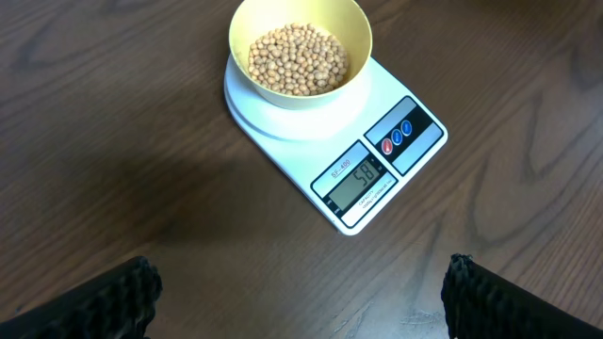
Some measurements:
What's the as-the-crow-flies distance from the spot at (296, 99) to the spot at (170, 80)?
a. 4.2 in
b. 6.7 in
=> b
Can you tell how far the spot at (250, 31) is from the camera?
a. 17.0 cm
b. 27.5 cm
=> b
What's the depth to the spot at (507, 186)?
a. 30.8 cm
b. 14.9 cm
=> a
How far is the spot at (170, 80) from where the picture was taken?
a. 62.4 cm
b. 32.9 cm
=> b
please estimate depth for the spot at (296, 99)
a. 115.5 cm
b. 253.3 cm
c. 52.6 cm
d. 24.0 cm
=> d
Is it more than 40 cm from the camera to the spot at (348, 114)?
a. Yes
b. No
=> b
